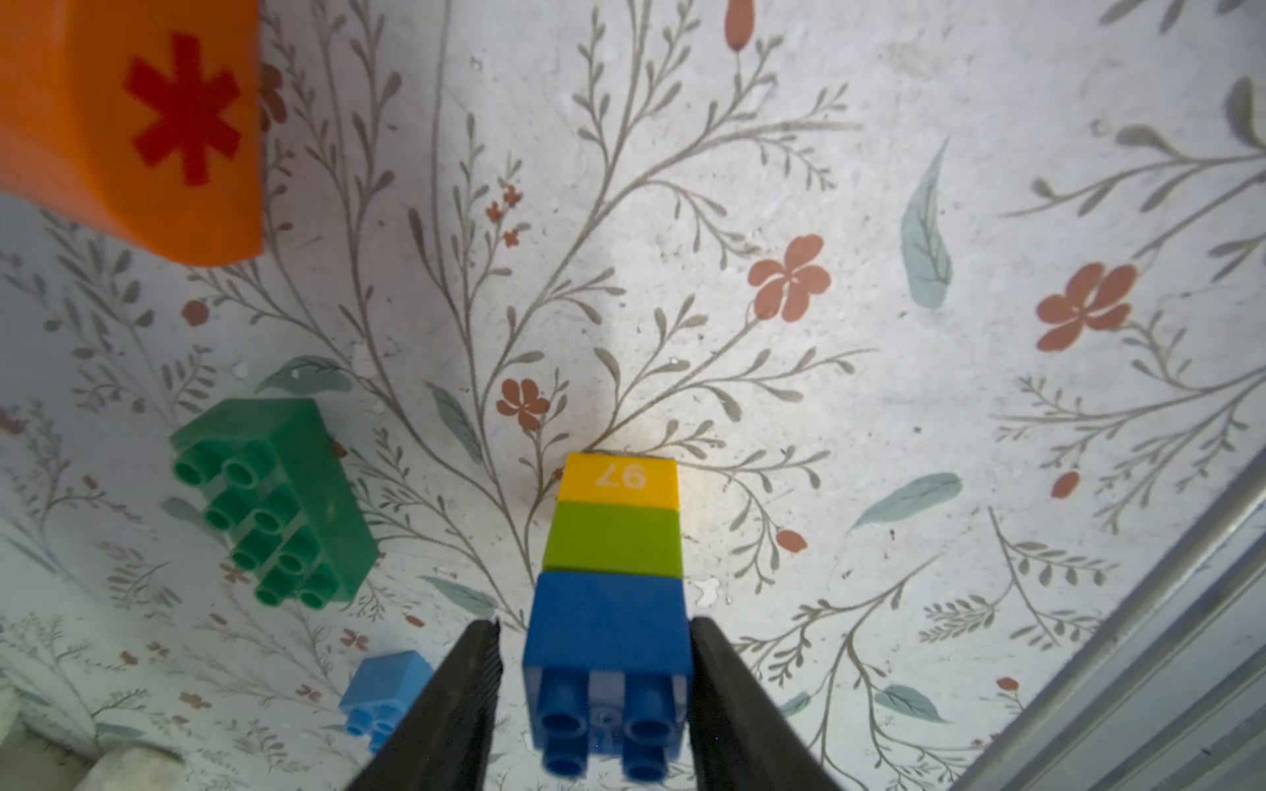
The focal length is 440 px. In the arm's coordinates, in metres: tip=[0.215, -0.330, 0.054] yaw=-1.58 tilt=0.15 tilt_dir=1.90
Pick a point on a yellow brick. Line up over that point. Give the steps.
Yellow brick: at (600, 479)
Spot straight below the gripper: (603, 642)
Gap right in the image: about -0.005 m
Gap up in the image: about 0.017 m
Image right, in the arm's axes = (cos(yaw), sin(yaw)) = (cos(-1.58), sin(-1.58)) = (-0.009, -1.000)
Image up, in the arm's axes = (-sin(yaw), cos(yaw)) = (1.000, -0.009)
Move = gap right * image right + gap up * image up = -0.005 * (-0.009, -1.000) + 0.017 * (1.000, -0.009) = (0.017, 0.005) m
Target = tip + move = (0.215, -0.330) + (0.017, 0.005) = (0.232, -0.325) m
Length of the move = sqrt(0.017^2 + 0.005^2) = 0.018 m
Lined up to begin with (within 0.02 m)? 0.018 < 0.02, so yes
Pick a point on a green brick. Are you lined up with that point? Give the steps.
Green brick: at (257, 459)
Spot straight below the gripper: (603, 642)
Gap right in the image: about -0.093 m
Gap up in the image: about 0.021 m
Image right, in the arm's axes = (cos(yaw), sin(yaw)) = (cos(-1.58), sin(-1.58)) = (-0.009, -1.000)
Image up, in the arm's axes = (-sin(yaw), cos(yaw)) = (1.000, -0.009)
Move = gap right * image right + gap up * image up = -0.093 * (-0.009, -1.000) + 0.021 * (1.000, -0.009) = (0.022, 0.093) m
Target = tip + move = (0.215, -0.330) + (0.022, 0.093) = (0.237, -0.237) m
Length of the move = sqrt(0.022^2 + 0.093^2) = 0.096 m
Lined up (within 0.02 m)? 0.096 >= 0.02, so no
